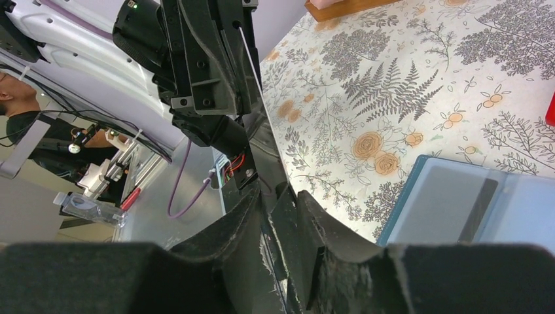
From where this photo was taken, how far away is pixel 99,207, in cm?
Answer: 79.4 cm
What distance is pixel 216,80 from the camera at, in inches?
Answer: 8.6 in
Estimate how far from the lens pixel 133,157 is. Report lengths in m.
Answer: 1.157 m
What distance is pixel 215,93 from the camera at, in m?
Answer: 0.222 m
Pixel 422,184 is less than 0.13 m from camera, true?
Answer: No
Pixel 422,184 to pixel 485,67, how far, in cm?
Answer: 14.5 cm
